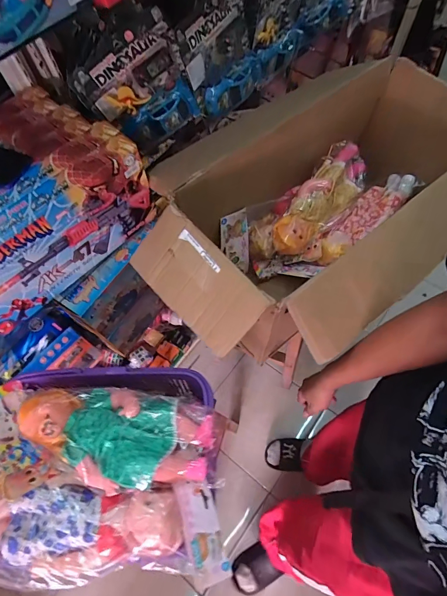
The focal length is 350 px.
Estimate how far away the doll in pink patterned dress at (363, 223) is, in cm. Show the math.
Edges: (306, 261), (412, 175)
Physical size ≈ 34.6 cm
Size in the image = √((412 - 306)² + (261 - 175)²) = 136 px
Distance from the camera = focal length · physical size / size in the image = 350 · 34.6 / 136 = 89.0 cm
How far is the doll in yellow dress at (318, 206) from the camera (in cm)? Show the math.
Edges: (358, 150), (275, 252)
Physical size ≈ 32.8 cm
Size in the image = √((358 - 275)² + (252 - 150)²) = 132 px
Distance from the camera = focal length · physical size / size in the image = 350 · 32.8 / 132 = 87.0 cm
